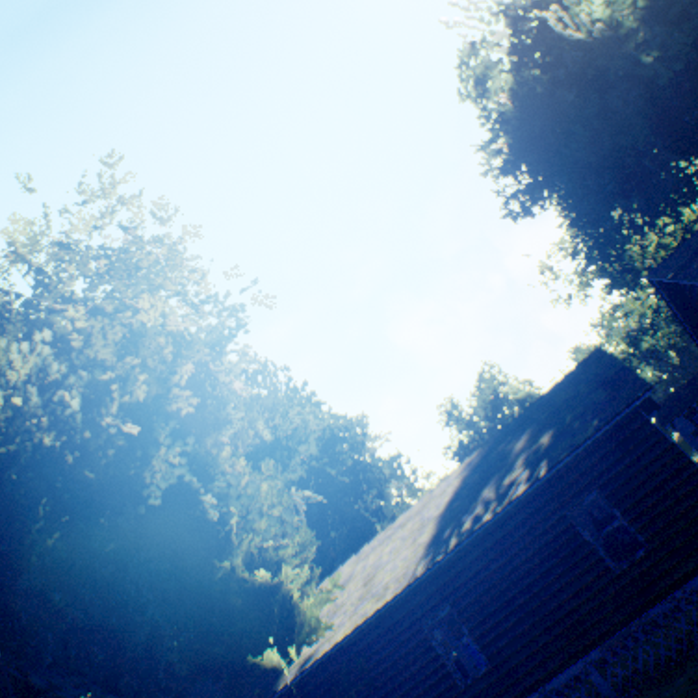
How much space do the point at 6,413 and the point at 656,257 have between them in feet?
172

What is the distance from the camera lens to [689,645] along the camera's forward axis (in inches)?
643

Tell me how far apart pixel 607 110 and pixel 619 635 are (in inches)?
937

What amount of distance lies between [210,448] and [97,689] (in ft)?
24.6

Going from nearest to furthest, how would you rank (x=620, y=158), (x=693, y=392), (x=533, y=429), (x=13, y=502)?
(x=13, y=502), (x=533, y=429), (x=620, y=158), (x=693, y=392)

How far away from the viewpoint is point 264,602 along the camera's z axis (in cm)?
2052

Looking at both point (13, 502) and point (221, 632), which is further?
point (221, 632)

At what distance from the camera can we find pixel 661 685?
15133mm

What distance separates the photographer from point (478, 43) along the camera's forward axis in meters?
33.8

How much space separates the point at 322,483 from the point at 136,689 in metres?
15.3

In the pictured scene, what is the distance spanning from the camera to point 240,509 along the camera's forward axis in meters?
23.0

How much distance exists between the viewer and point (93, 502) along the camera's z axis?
17373 millimetres

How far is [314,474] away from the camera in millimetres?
34582

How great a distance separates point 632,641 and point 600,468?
3.77 metres

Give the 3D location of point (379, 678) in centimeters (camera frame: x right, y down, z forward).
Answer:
(64, 880, 1832)

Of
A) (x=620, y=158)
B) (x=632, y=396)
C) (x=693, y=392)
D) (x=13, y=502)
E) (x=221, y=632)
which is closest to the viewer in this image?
(x=632, y=396)

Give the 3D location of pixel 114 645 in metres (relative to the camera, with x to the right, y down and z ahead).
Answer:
(-7.28, 8.78, 19.07)

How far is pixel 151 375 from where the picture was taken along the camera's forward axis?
20254mm

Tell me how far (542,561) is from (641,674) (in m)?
2.83

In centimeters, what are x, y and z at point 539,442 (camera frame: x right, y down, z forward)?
(511, 238, 1787)

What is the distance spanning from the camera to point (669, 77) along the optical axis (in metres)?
22.5
